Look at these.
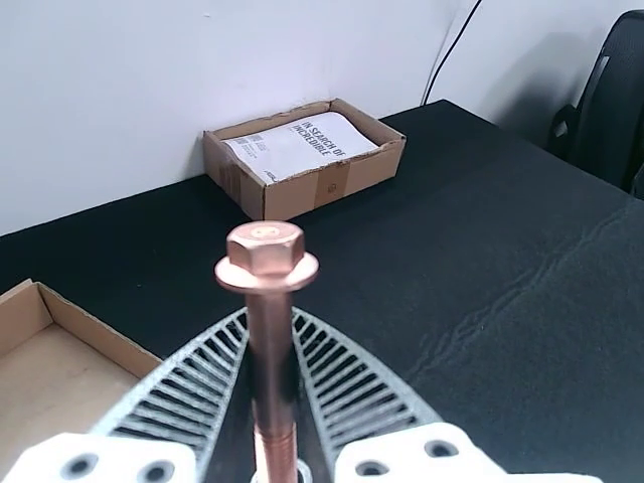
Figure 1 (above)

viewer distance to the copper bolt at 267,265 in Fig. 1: 9.6 centimetres
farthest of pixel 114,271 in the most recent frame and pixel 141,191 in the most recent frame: pixel 141,191 in the most recent frame
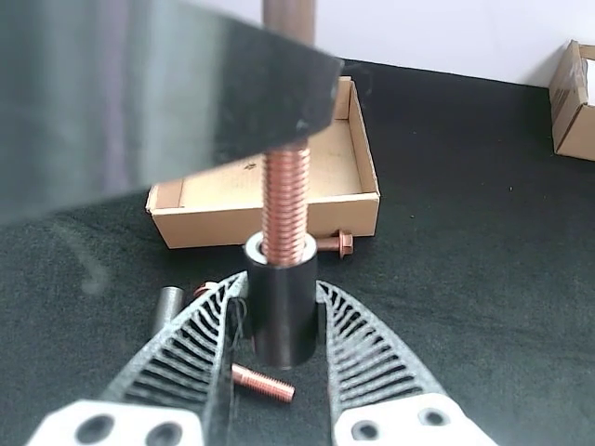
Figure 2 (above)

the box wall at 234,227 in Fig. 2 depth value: 29.3 centimetres
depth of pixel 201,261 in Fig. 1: 48.1 centimetres
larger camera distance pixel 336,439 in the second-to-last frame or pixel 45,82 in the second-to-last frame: pixel 45,82 in the second-to-last frame
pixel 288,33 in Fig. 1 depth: 57.7 centimetres
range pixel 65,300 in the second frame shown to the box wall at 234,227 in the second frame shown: 12.4 centimetres
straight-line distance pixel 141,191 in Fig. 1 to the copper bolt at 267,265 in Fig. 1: 52.0 centimetres
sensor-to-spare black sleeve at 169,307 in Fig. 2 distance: 27.3 centimetres
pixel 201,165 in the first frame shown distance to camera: 60.9 centimetres
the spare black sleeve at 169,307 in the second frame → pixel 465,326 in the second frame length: 18.9 centimetres
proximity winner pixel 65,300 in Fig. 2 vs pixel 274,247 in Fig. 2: pixel 274,247 in Fig. 2
